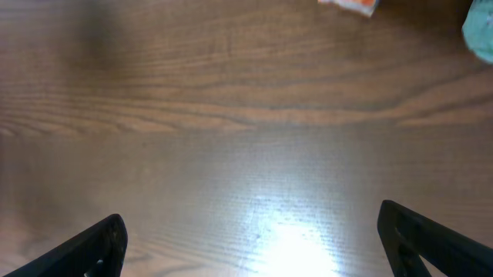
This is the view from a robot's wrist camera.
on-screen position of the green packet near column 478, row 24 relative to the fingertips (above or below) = above
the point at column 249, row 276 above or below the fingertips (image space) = below
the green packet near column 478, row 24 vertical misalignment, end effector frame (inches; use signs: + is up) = 3
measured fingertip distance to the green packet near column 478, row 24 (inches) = 9
